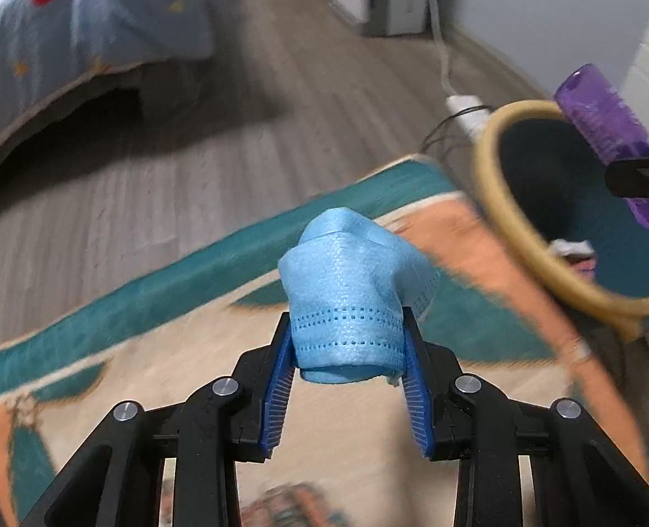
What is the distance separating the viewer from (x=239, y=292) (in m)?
0.228

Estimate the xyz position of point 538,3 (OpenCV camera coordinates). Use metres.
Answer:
(0.492, -0.603, 0.505)

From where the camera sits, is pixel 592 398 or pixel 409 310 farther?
pixel 592 398

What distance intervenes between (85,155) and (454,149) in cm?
88.8

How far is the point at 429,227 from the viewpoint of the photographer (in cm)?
24.2

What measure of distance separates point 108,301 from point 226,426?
21.3 centimetres

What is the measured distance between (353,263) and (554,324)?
0.187 meters

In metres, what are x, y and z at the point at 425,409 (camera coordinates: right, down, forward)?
(0.022, 0.034, 0.071)

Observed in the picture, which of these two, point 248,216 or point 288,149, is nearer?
point 248,216

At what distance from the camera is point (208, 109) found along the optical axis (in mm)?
738

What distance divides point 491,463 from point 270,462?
0.560ft

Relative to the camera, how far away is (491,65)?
75.8 centimetres

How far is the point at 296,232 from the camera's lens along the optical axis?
23.9 cm

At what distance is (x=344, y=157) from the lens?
0.627 meters

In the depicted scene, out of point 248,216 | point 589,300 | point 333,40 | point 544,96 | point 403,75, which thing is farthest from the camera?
point 333,40

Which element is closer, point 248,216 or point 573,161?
point 573,161

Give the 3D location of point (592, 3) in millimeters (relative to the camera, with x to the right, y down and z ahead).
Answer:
(534, -517, 370)

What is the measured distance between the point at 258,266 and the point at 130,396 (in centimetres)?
13.4

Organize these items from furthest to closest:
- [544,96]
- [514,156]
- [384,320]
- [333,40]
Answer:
[333,40] → [544,96] → [514,156] → [384,320]

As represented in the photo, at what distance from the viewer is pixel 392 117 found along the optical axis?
0.685 metres

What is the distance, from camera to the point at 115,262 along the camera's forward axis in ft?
1.751

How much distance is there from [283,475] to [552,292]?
0.221 metres

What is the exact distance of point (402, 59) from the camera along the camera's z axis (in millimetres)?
827
